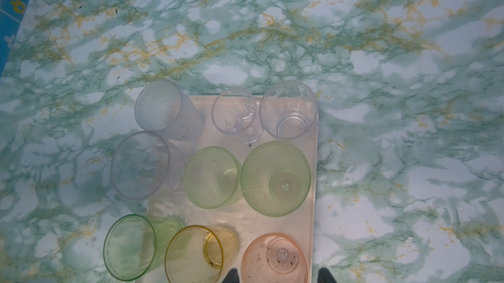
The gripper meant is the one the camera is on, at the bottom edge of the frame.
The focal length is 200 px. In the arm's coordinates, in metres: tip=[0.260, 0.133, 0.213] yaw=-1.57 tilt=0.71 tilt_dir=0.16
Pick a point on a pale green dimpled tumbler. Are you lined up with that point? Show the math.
Pale green dimpled tumbler: pixel (212, 171)
Spot straight below the gripper: (293, 236)
Error right in the image ≈ -0.095 m
Error up in the image ≈ 0.078 m
Image right, in the arm's axes = (cos(yaw), sin(yaw)) = (cos(-1.57), sin(-1.57)) = (0.001, -1.000)
Image up, in the arm's axes = (-sin(yaw), cos(yaw)) = (1.000, 0.001)
Move = error right · image right + error up · image up = -0.095 · (0.001, -1.000) + 0.078 · (1.000, 0.001) = (0.078, 0.095) m
Target = tip + move = (0.260, 0.133) + (0.078, 0.095) = (0.338, 0.228) m
Length of the move = √(0.078² + 0.095²) = 0.123 m
Lined up (within 0.02 m)? 0.123 ≥ 0.02, so no
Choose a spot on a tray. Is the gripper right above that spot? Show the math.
Tray: pixel (235, 216)
Spot straight below the gripper: (293, 236)
Error right in the image ≈ -0.090 m
Error up in the image ≈ 0.026 m
Image right, in the arm's axes = (cos(yaw), sin(yaw)) = (cos(-1.57), sin(-1.57)) = (0.001, -1.000)
Image up, in the arm's axes = (-sin(yaw), cos(yaw)) = (1.000, 0.001)
Move = error right · image right + error up · image up = -0.090 · (0.001, -1.000) + 0.026 · (1.000, 0.001) = (0.026, 0.090) m
Target = tip + move = (0.260, 0.133) + (0.026, 0.090) = (0.286, 0.223) m
Length of the move = √(0.026² + 0.090²) = 0.094 m
Lined up (within 0.02 m)? 0.094 ≥ 0.02, so no
